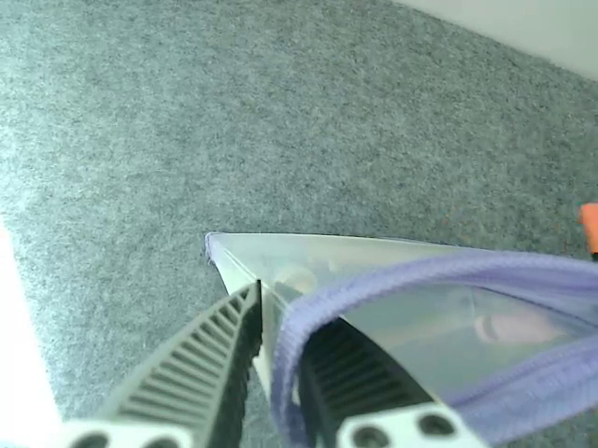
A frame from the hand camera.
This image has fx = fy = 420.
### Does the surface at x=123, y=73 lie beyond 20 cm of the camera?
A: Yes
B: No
A

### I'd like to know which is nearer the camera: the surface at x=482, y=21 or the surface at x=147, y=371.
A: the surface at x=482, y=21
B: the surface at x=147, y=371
B

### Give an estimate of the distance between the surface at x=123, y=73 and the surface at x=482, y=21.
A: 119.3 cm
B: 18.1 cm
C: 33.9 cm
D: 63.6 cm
C

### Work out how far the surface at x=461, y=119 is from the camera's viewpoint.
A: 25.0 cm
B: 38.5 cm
B

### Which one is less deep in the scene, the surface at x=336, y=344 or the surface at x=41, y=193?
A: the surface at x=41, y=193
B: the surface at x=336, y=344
B

